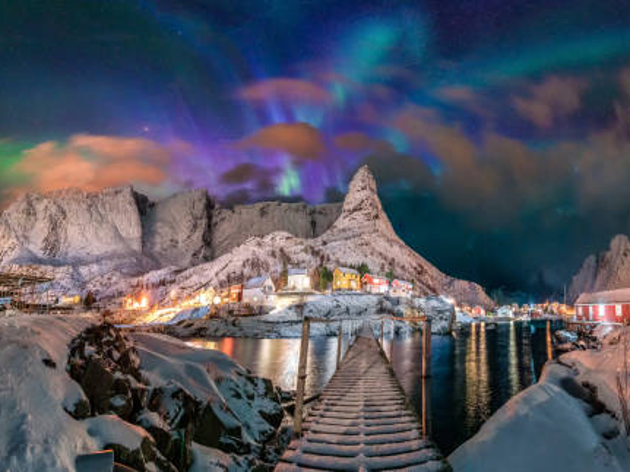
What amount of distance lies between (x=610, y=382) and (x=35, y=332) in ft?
46.7

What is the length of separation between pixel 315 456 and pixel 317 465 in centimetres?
53

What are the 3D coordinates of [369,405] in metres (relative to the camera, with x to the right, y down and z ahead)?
(1.92, 5.79, 12.62)

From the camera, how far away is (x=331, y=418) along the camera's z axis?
1140 centimetres

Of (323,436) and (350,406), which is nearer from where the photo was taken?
(323,436)

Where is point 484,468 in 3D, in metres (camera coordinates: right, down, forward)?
(4.23, 5.77, 8.81)

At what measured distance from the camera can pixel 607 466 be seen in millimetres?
7928

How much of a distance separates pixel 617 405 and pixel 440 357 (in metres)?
41.4

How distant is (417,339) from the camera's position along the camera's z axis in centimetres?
7441

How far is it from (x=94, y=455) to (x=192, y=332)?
269 feet

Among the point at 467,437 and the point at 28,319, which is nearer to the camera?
the point at 28,319

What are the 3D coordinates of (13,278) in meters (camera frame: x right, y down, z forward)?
(-23.47, 3.41, 33.05)

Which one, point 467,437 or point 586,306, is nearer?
point 467,437

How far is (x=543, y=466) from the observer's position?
27.4ft

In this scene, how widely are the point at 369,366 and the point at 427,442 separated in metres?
12.0

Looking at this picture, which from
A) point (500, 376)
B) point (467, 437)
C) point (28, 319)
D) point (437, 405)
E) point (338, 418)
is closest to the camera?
point (28, 319)

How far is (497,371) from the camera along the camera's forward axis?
117 ft

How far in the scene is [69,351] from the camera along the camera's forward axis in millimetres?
7840

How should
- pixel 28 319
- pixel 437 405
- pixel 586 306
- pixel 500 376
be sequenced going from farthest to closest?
pixel 586 306 → pixel 500 376 → pixel 437 405 → pixel 28 319

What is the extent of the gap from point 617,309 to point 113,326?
2633 inches

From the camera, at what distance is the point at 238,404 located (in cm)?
1374

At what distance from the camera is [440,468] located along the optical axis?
25.5 feet

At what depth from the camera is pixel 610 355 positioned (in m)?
11.3
